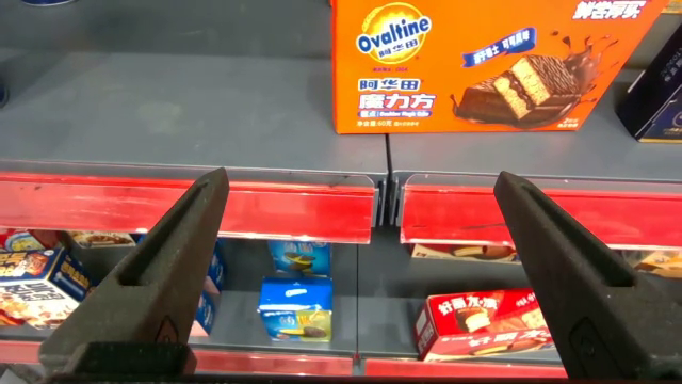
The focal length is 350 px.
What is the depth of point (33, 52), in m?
0.32
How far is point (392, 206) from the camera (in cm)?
25.1
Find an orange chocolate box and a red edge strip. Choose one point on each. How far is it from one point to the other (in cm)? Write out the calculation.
Orange chocolate box: at (481, 64), depth ≈ 22.9 cm
Red edge strip: at (288, 203), depth ≈ 23.8 cm
Gap in the image plane ≈ 15.7 cm
Depth gap = 23.8 - 22.9 = 0.9 cm
Total distance = sqrt(gap in the image plane^2 + depth gap^2) = sqrt(15.7^2 + 0.9^2) = 15.7 cm
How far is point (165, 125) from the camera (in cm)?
26.7
